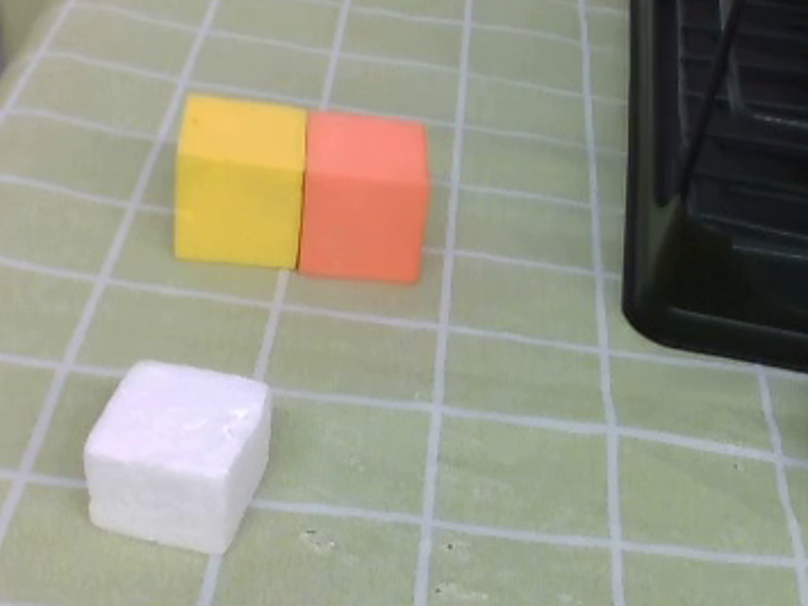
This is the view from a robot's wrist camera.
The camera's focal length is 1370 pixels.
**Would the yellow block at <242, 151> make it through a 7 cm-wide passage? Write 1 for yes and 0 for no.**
1

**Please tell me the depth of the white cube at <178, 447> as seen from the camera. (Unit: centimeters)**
32.8 cm

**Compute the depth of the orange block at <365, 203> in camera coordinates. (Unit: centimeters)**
42.0 cm

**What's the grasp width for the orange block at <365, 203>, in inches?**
1.4 in

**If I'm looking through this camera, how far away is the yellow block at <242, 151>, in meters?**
0.413 m

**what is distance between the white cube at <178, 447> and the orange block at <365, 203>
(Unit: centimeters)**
12.2 cm

